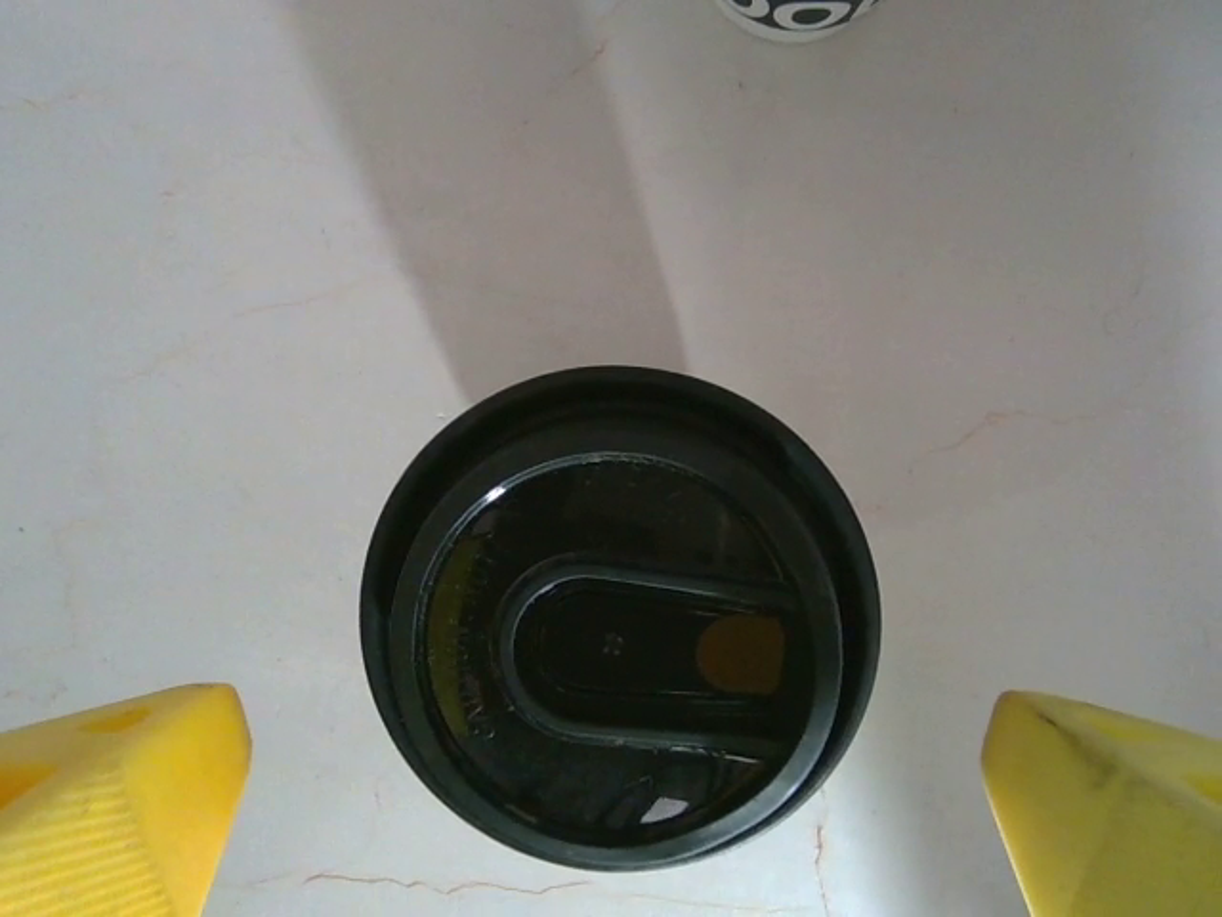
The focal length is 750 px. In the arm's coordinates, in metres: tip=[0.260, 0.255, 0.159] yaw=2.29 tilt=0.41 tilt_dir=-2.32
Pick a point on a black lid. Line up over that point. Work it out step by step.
Black lid: pixel (621, 591)
Going straight down, the gripper lands at: (623, 666)
Offset right in the picture ≈ -0.001 m
Offset up in the picture ≈ 0.011 m
Picture right, in the arm's axes = (cos(yaw), sin(yaw)) = (cos(2.29), sin(2.29)) = (-0.659, 0.752)
Picture up, in the arm's axes = (-sin(yaw), cos(yaw)) = (-0.752, -0.659)
Move = offset right × picture right + offset up × picture up = -0.001 × (-0.659, 0.752) + 0.011 × (-0.752, -0.659) = (-0.008, -0.008) m
Target = tip + move = (0.260, 0.255) + (-0.008, -0.008) = (0.252, 0.247) m
Distance to move = √((-0.008)² + (-0.008)²) = 0.011 m
Lined up already (within 0.02 m)? 0.011 < 0.02, so yes
